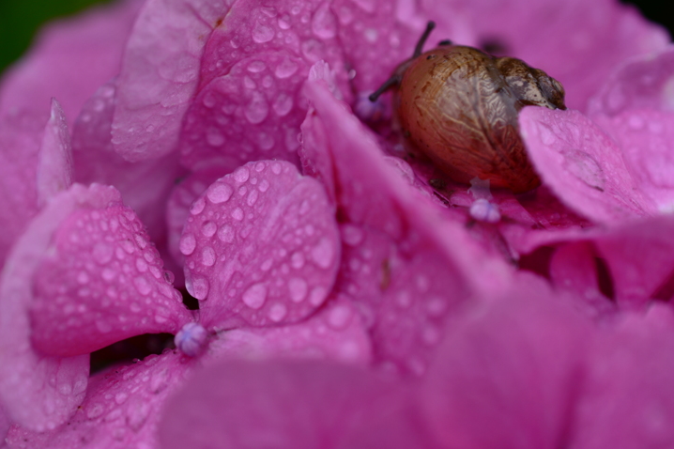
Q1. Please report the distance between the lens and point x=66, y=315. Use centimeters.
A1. It's roughly 8.4cm from the lens.

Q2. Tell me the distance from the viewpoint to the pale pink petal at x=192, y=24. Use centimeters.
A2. I'd say 8.9cm.

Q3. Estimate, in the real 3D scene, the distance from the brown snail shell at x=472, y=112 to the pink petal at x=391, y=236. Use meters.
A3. Looks like 0.012m.

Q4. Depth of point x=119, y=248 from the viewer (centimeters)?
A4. It's roughly 8.8cm from the lens.

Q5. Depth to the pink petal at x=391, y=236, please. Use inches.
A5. 3.2in, roughly.

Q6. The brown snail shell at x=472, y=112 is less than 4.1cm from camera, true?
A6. No.

